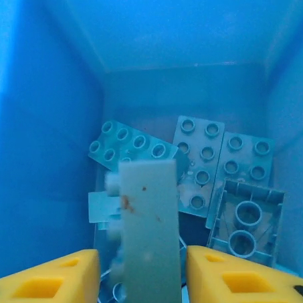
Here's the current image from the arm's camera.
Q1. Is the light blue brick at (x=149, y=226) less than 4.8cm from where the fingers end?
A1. yes

